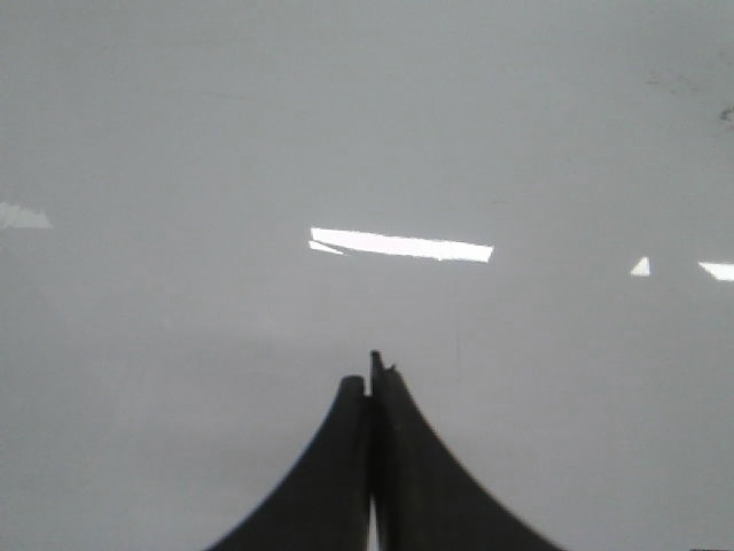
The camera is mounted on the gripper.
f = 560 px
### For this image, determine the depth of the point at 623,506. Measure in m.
~0.359 m.

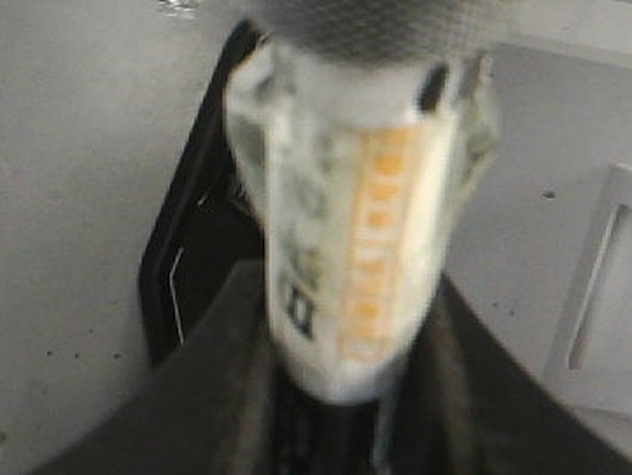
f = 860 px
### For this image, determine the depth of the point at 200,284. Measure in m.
~0.915 m.

